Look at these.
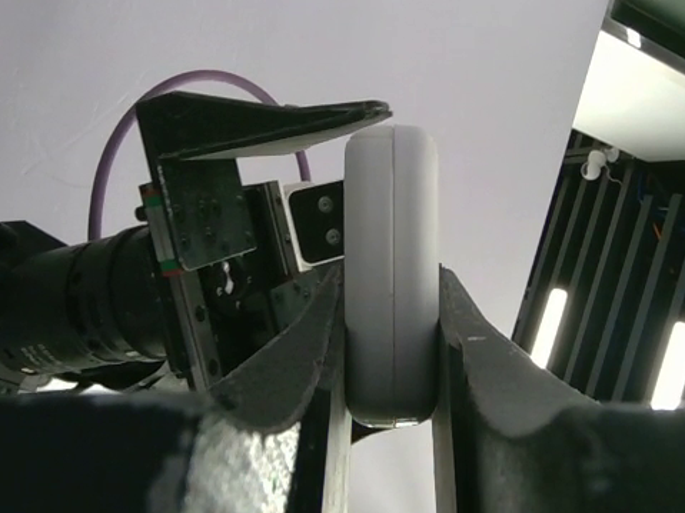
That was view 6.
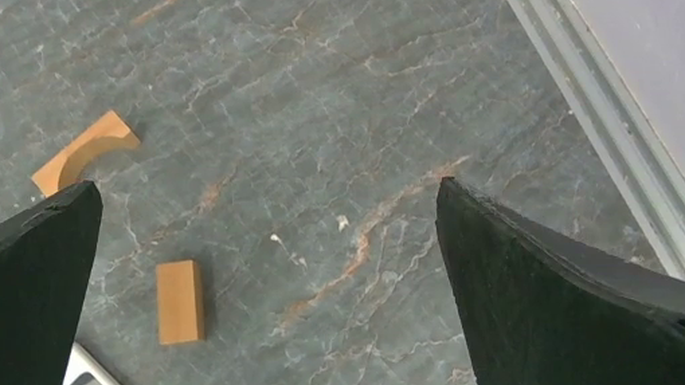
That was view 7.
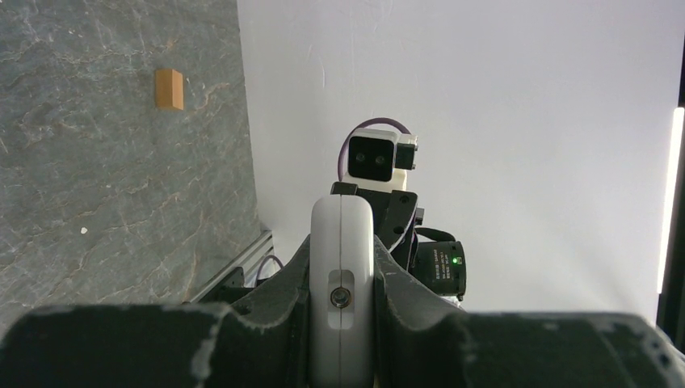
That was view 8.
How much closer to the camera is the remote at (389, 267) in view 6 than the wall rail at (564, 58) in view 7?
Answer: 33.1 centimeters.
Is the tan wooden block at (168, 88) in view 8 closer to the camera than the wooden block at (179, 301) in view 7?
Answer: No.
